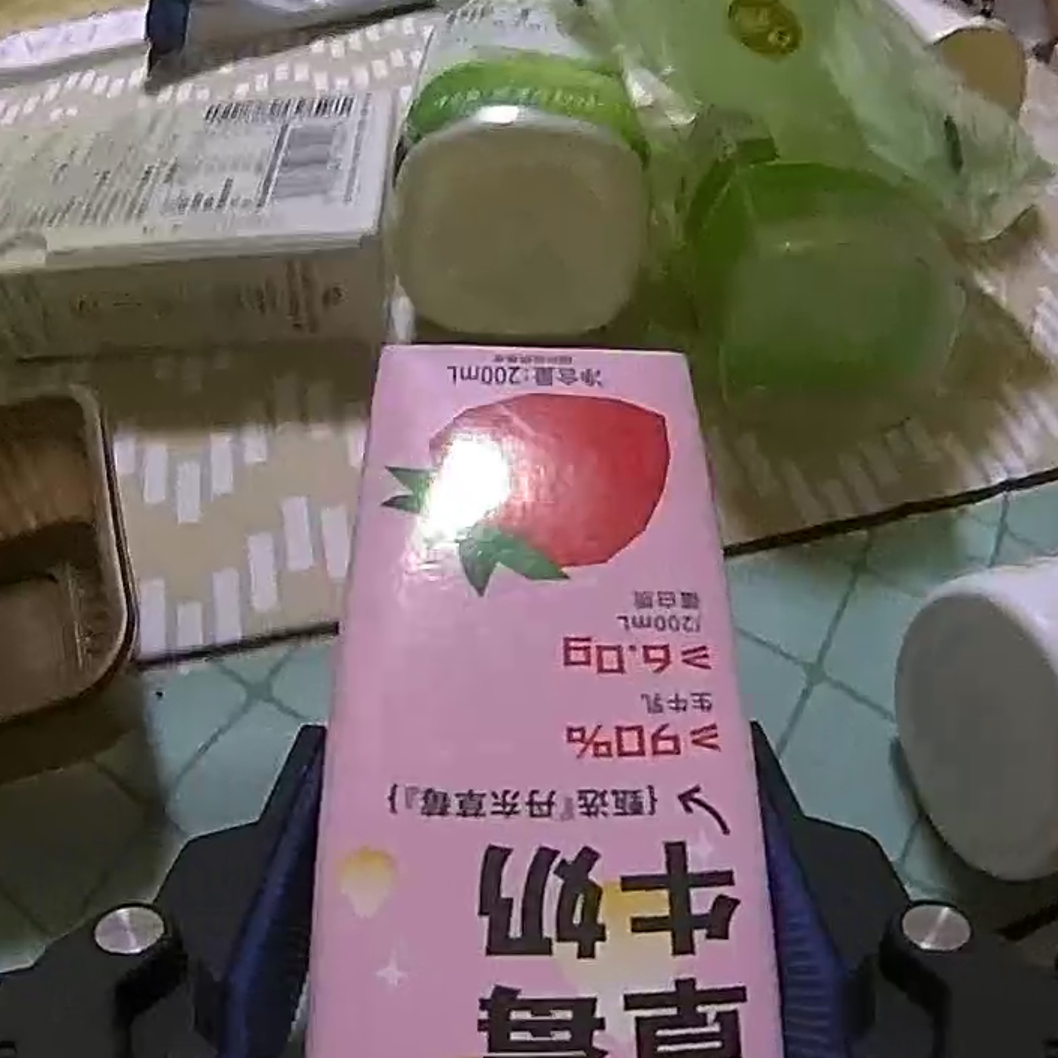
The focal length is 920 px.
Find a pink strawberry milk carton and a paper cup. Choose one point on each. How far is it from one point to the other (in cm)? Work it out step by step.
Pink strawberry milk carton: pixel (542, 743), depth ≈ 10.0 cm
Paper cup: pixel (977, 53), depth ≈ 22.6 cm
Offset across the image ≈ 21.7 cm
Depth offset = 22.6 - 10.0 = 12.6 cm
Distance = sqrt(offset across the image^2 + depth offset^2) = sqrt(21.7^2 + 12.6^2) = 25.1 cm
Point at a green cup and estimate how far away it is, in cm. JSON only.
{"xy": [827, 293], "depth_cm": 17.2}
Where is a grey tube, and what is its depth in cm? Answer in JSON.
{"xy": [287, 8], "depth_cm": 31.1}
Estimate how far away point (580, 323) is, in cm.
19.0
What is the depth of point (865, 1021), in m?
0.069
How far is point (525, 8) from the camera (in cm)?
21.1
